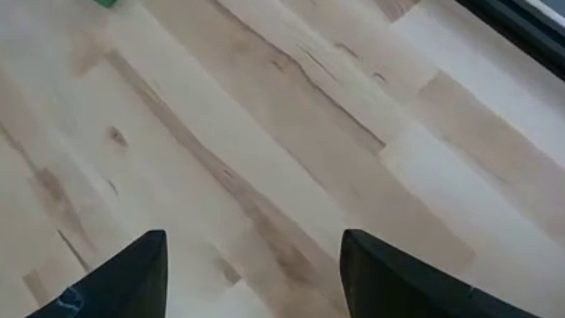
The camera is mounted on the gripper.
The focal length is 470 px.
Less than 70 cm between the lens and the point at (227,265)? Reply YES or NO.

YES

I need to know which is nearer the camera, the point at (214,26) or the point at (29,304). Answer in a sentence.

Of the point at (214,26) and the point at (29,304), the lower depth value goes to the point at (29,304).

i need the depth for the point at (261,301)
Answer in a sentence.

The estimated depth of the point at (261,301) from the camera is 32.8 cm.

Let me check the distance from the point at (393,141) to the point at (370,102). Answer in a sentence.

The actual distance between the point at (393,141) and the point at (370,102) is close to 3.5 cm.

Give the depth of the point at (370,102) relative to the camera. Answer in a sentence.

From the look of it, the point at (370,102) is 37.2 cm from the camera.

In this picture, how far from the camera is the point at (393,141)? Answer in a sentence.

From the viewpoint of this photo, the point at (393,141) is 36.2 cm away.

